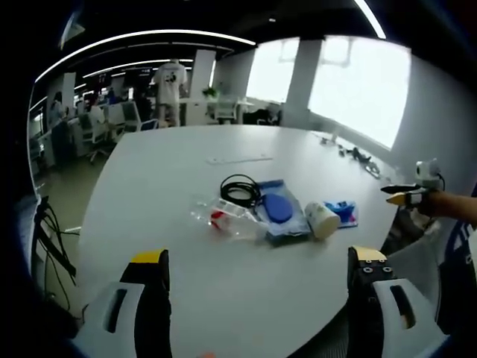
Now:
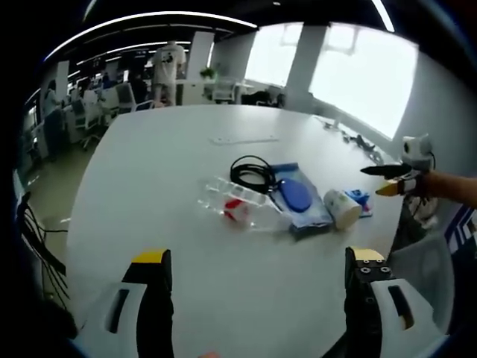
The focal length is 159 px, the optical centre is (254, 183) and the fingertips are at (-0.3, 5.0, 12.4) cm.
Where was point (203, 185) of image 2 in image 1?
[195, 200]
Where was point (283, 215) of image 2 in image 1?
[260, 225]
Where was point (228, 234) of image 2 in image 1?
[214, 243]
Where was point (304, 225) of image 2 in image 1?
[279, 234]
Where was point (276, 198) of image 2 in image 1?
[259, 211]
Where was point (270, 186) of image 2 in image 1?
[254, 200]
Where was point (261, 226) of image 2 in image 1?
[241, 235]
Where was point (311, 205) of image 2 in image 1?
[291, 217]
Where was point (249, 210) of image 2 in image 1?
[229, 221]
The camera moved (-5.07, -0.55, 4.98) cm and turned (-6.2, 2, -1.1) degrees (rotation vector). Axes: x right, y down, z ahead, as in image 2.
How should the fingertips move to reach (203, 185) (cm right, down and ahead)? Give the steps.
Same point in image 1: (195, 200)
Lens distortion: too large to triangulate
Depth by eye ≈ 26.0 cm
Right of the camera ≈ -8.6 cm
Down from the camera ≈ 0.3 cm
Offset = (right, down, depth) − fingertips = (-8.6, 0.3, 26.0) − (-0.3, 5.0, 12.4) = (-8.3, -4.7, 13.6) cm
Between the fingers? no
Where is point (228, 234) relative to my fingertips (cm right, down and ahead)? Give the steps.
Same point in image 1: (214, 243)
Lens distortion: too large to triangulate
Depth by eye ≈ 25.7 cm
Right of the camera ≈ -4.5 cm
Down from the camera ≈ 8.7 cm
Offset = (right, down, depth) − fingertips = (-4.5, 8.7, 25.7) − (-0.3, 5.0, 12.4) = (-4.2, 3.7, 13.3) cm
Between the fingers? no
